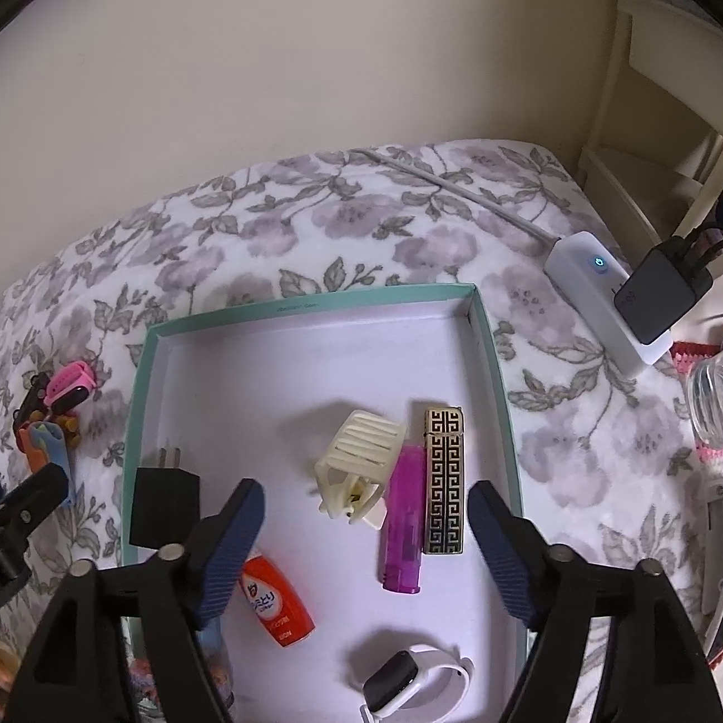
### What's the minimum gripper opening that fits around the purple lighter at pixel x=407, y=485? Measure in inches.
Approx. 0.8 in.

### Estimate depth: the purple lighter at pixel x=407, y=485. Measure in inches.
Approx. 6.9 in.

### Work out how far the white-strapped watch at pixel x=410, y=668 is from the camera's viewpoint. Measure in inches.
Approx. 5.1 in.

